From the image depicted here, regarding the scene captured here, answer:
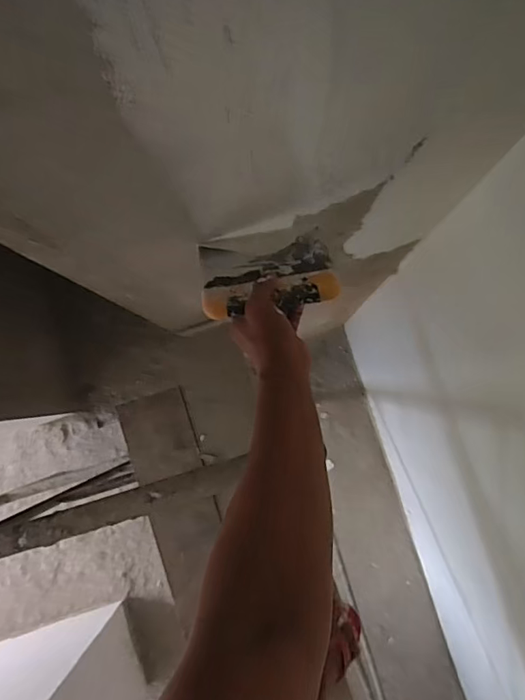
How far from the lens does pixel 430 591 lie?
2271mm

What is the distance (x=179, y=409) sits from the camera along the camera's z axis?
109.2 cm

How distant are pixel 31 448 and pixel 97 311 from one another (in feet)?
2.625

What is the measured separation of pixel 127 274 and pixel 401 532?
2.166 metres

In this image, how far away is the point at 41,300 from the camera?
1.929m

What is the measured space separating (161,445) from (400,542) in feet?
5.571

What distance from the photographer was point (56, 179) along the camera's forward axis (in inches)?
15.12

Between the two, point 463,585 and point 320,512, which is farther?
point 463,585

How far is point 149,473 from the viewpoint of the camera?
1.107 metres

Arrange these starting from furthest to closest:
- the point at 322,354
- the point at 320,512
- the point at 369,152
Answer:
the point at 322,354 > the point at 369,152 > the point at 320,512

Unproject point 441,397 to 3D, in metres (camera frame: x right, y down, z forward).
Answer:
(0.440, 0.117, 1.224)

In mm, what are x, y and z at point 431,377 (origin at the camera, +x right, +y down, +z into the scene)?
(422, 69, 1240)

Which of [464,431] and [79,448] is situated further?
[79,448]

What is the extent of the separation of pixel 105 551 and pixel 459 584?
1.644m

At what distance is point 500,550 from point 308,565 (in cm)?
97.3

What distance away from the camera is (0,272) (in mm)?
1699

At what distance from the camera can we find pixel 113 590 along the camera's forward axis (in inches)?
95.33

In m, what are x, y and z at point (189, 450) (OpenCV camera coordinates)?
(-0.158, 0.219, 1.084)

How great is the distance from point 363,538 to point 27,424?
1769 millimetres

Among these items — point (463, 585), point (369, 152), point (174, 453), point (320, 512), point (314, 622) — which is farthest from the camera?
point (463, 585)

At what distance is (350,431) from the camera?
2.406 m

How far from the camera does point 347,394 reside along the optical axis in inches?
94.32

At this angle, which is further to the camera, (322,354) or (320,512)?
(322,354)
